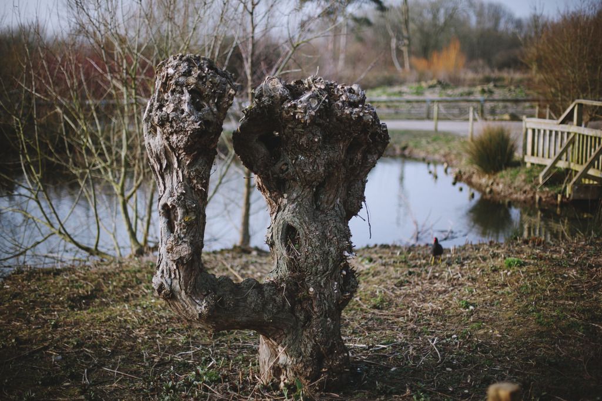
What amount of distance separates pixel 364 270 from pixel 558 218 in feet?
17.1

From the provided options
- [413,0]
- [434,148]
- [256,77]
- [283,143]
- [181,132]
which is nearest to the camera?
[181,132]

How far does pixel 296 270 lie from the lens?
3.45 metres

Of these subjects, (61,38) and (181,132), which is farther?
(61,38)

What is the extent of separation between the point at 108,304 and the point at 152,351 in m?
1.32

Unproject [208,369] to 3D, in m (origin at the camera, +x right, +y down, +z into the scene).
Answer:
(-0.68, 1.25, 3.88)

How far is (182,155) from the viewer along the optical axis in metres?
3.01

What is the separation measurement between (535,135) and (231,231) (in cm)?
715

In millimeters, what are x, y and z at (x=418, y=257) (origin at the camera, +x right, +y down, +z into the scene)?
(1448, 704, 6465)

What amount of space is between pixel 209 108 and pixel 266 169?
24.9 inches

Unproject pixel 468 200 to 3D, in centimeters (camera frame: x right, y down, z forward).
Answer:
(376, 0, 1176)

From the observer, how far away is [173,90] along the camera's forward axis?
3051mm

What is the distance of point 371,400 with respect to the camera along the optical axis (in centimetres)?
336

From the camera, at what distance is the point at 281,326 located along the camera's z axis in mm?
3422

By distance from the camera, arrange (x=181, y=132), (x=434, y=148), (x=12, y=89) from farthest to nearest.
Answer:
1. (x=434, y=148)
2. (x=12, y=89)
3. (x=181, y=132)

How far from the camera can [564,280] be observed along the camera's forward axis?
16.1ft

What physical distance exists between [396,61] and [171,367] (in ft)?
124

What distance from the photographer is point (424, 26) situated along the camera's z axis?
42938 millimetres

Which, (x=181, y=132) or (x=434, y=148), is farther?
(x=434, y=148)

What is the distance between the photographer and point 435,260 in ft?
20.1

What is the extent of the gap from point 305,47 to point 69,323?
5726 mm

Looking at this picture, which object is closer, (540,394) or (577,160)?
(540,394)

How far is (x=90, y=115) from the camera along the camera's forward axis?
294 inches
